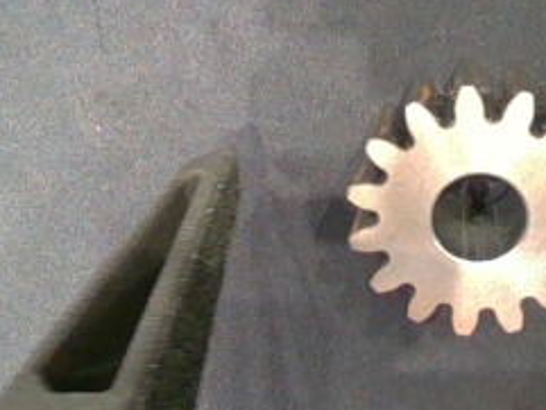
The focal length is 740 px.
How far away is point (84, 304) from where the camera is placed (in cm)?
9.4

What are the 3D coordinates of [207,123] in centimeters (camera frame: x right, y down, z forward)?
(-1.2, -1.5, 14.3)

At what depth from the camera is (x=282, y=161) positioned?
0.143 m

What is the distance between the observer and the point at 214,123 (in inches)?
5.64

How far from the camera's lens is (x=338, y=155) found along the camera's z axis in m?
0.139

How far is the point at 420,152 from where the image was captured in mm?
111

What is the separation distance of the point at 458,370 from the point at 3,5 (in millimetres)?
114

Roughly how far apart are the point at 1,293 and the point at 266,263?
2.33 inches

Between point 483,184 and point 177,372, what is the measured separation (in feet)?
0.202

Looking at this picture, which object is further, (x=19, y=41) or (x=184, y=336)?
(x=19, y=41)

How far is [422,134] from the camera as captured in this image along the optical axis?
0.361 ft

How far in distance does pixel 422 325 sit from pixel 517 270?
1.50 inches

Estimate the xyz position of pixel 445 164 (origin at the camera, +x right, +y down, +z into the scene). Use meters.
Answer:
(0.027, -0.006, 0.111)

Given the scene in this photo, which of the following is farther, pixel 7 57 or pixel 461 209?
pixel 7 57

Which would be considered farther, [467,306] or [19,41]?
[19,41]

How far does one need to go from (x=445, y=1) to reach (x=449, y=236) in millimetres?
41

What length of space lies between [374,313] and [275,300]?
0.021 m

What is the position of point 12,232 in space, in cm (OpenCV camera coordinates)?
(-5.3, 0.6, 16.3)

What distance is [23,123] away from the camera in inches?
6.00

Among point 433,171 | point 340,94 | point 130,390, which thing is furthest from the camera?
point 340,94

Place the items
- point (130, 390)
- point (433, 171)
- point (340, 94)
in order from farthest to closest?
point (340, 94)
point (433, 171)
point (130, 390)

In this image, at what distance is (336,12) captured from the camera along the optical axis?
13.0cm

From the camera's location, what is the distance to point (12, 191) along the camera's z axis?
0.521ft
